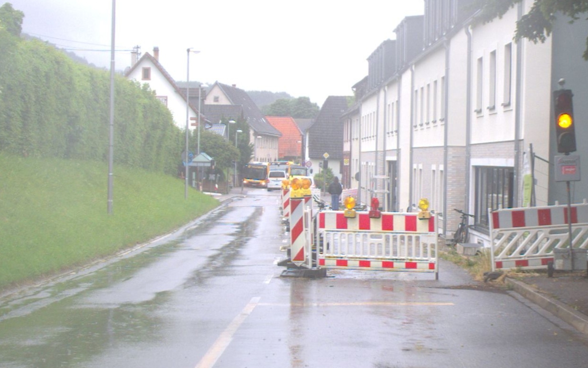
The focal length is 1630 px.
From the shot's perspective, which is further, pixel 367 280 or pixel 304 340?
pixel 304 340

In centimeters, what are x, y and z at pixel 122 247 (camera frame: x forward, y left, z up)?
(3476, 367, -136)

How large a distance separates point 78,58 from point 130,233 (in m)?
17.0

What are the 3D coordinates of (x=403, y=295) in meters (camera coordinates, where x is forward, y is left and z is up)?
(26.29, -1.76, -1.79)

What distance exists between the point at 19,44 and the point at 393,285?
2136cm

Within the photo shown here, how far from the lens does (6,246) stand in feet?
84.9

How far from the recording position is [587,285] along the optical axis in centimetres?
2133

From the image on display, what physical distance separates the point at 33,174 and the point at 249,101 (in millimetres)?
11077

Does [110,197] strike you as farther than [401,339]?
Yes

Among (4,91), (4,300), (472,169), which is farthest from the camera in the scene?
(472,169)

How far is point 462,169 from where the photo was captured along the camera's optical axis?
47.6m

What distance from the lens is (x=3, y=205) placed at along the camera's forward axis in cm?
2960

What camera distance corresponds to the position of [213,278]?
26805 mm

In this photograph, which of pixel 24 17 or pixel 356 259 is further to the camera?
pixel 24 17

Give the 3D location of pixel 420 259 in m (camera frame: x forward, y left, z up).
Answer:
(26.16, -2.03, -1.20)

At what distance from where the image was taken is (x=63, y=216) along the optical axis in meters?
33.7

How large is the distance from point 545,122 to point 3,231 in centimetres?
1167

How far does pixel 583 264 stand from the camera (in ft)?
76.4

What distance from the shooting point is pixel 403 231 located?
86.3ft

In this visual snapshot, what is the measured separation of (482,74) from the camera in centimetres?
4756

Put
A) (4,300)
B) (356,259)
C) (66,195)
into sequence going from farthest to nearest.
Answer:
(66,195)
(356,259)
(4,300)

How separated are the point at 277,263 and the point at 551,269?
4589 millimetres

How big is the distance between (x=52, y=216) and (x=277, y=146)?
7568 mm
